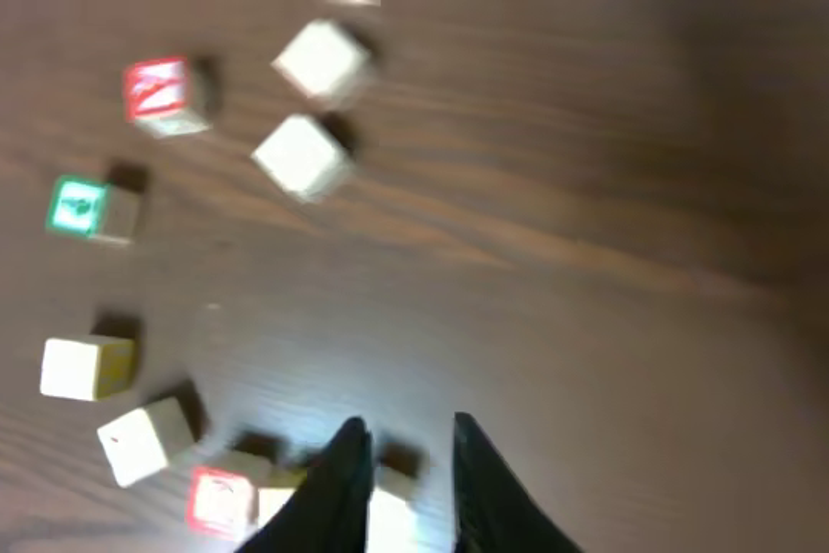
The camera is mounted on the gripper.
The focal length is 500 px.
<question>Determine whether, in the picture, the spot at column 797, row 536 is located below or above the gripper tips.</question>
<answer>below</answer>
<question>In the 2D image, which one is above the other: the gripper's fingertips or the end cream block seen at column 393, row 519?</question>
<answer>the gripper's fingertips</answer>
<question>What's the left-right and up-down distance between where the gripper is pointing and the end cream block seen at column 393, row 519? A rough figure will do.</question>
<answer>0 in to the left; 5 in down</answer>
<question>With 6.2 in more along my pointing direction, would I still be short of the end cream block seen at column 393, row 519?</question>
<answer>no</answer>
